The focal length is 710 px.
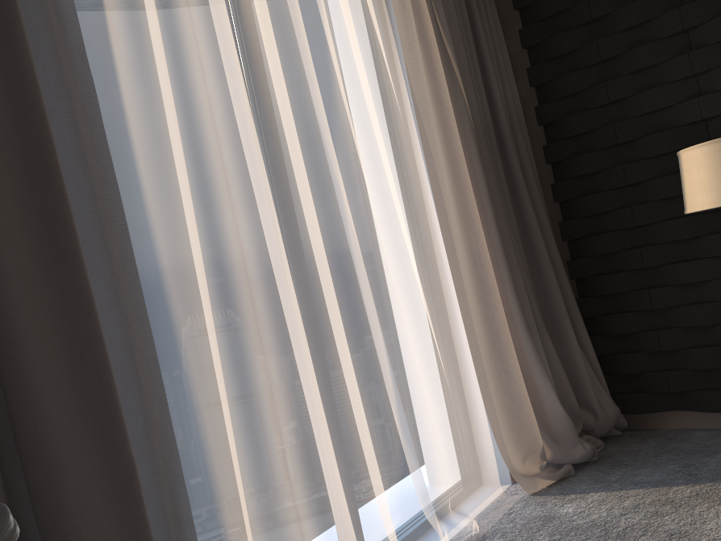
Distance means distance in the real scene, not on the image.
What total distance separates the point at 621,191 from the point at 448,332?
1189 mm

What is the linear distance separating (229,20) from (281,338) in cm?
95

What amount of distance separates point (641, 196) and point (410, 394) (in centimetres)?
155

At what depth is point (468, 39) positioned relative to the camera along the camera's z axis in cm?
331

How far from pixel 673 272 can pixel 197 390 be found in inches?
89.8

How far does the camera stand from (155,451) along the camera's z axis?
5.06 ft

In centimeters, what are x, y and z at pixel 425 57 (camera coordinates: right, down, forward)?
(27, -89, 296)

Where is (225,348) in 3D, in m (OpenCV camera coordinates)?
(-0.36, 0.21, 1.94)

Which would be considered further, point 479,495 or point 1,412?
point 479,495

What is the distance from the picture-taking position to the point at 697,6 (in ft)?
9.48

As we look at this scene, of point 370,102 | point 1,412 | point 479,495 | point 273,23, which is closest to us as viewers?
point 1,412

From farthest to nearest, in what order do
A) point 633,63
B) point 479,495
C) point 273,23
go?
1. point 633,63
2. point 479,495
3. point 273,23

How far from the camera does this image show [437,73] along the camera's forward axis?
2.96 meters

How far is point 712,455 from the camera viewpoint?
2824 millimetres

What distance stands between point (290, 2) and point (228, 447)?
1.38 metres

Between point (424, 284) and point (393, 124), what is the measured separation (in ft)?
2.05

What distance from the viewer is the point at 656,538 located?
222 cm

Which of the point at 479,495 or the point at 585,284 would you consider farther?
the point at 585,284

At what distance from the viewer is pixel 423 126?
2.85 m

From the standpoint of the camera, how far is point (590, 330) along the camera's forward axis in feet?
11.5

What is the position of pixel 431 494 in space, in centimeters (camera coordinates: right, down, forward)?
(25, 80, 252)

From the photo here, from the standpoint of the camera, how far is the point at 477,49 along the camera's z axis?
3395mm
